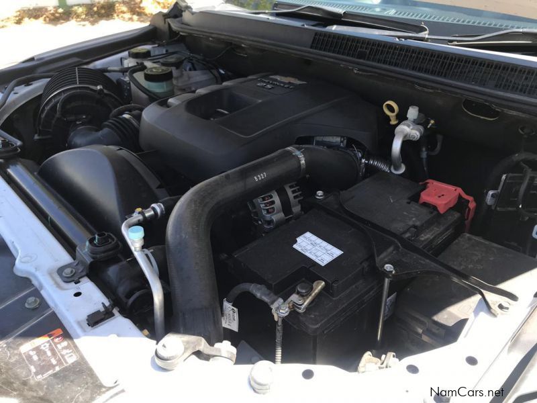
Give me the depth of the red battery terminal cover at pixel (447, 199). No need to be exact. Answer: 138 cm, roughly.
Give me the depth of the black intake hose at pixel (214, 203). No need to be exact. Answer: 124 cm, roughly.
Give me the depth of the car battery. No need to be exact. Answer: 122 cm, roughly.
Give me the depth of the black plastic cover at pixel (250, 121). No need to be exact. Answer: 145 cm, roughly.
Give me the depth of the metal bracket at pixel (415, 259). No need to be exact. Answer: 124 cm, roughly.
